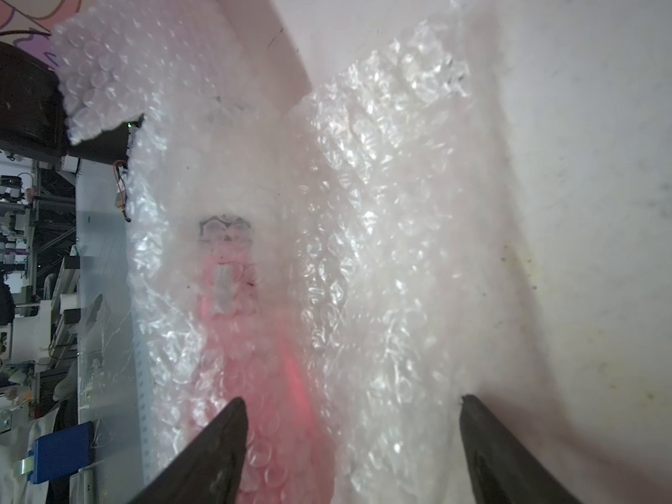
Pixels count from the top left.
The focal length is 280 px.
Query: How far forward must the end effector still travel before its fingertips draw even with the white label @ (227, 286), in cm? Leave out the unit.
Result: 5.0
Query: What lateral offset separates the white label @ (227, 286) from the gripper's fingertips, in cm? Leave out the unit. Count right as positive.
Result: -6.3
